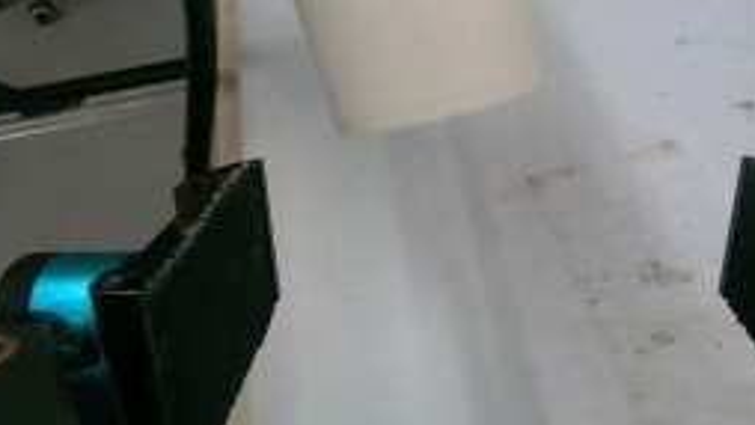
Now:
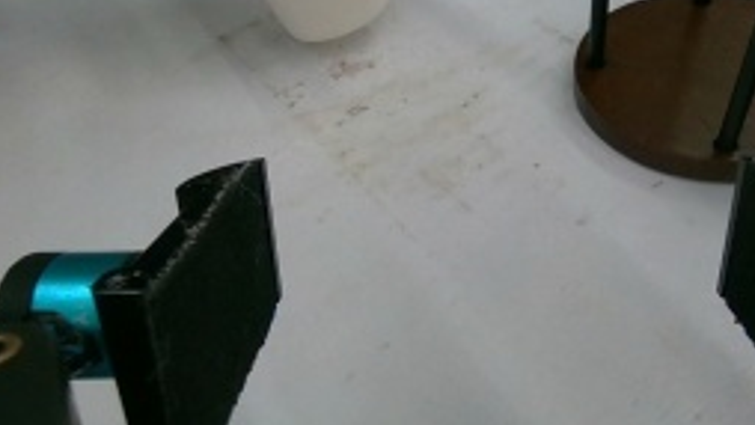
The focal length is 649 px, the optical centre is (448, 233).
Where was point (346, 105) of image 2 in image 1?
[650, 325]
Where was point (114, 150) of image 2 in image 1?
[404, 291]
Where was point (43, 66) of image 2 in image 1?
[352, 155]
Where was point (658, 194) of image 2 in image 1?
out of view
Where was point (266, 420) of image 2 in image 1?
out of view
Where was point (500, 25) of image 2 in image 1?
out of view
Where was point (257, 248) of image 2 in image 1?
on the gripper
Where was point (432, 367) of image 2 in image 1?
out of view
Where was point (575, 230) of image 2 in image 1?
out of view
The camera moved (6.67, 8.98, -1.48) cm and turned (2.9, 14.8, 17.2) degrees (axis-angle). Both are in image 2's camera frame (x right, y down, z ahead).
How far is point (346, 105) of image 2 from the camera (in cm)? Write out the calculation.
In image 1: (650, 325)
Lens distortion: small
Without the rotation = (650, 325) rotated by (-2.9, -14.8, -17.2) degrees = (501, 316)
Parallax in y = 316 - 105 = 211 px
Pixels from centre = 316 - 233 = 83 px
Depth = (focal length * move down - pixels from centre * move ahead) / parallax = (649 * 8.98 - 83 * (-1.48)) / 211 = (5828.02 - (-122.84)) / 211 = 5950.86 / 211 = 28.2 cm
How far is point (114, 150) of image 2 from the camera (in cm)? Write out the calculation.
In image 1: (404, 291)
Lens distortion: small
Without the rotation = (404, 291) rotated by (-2.9, -14.8, -17.2) degrees = (256, 365)
Parallax in y = 365 - 150 = 215 px
Pixels from centre = 365 - 233 = 132 px
Depth = (focal length * move down - pixels from centre * move ahead) / parallax = (649 * 8.98 - 132 * (-1.48)) / 215 = (5828.02 - (-195.36)) / 215 = 6023.38 / 215 = 28.0 cm
